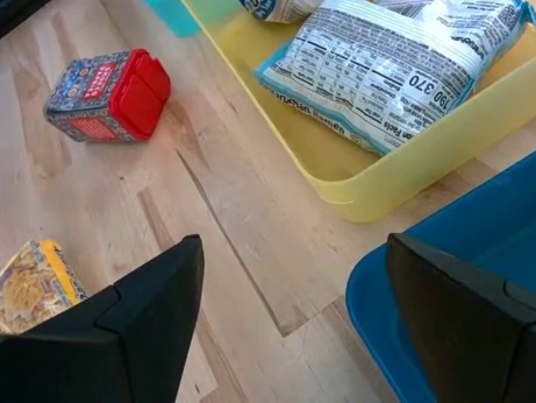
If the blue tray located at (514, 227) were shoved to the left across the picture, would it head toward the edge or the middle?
the middle
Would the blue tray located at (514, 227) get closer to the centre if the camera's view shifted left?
no
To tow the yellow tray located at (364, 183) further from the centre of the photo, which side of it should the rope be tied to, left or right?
right
